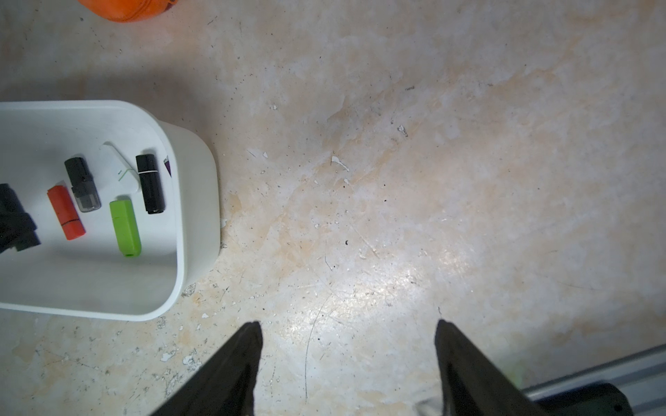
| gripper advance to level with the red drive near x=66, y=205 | 16.4 centimeters |
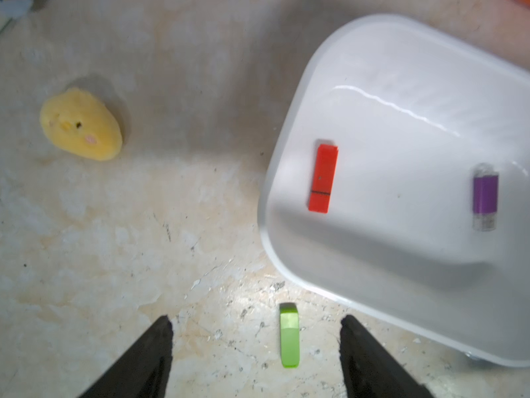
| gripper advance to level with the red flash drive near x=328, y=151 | 12.5 centimeters |
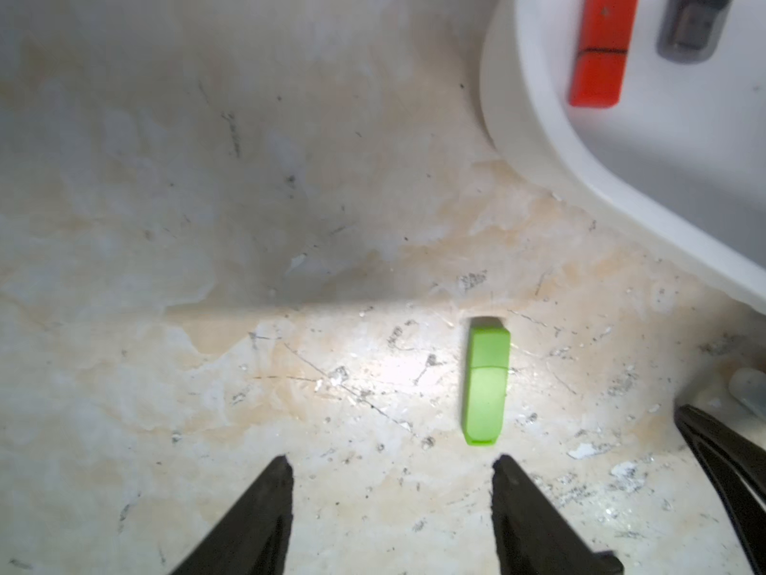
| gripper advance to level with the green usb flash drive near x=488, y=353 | 5.9 centimeters |
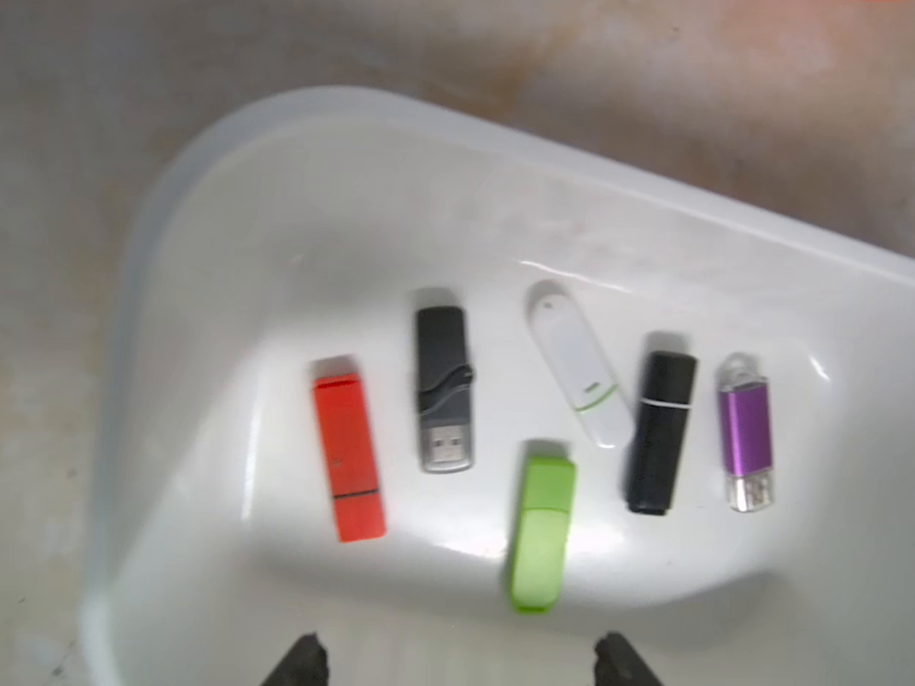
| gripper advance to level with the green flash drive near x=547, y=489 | 8.2 centimeters |
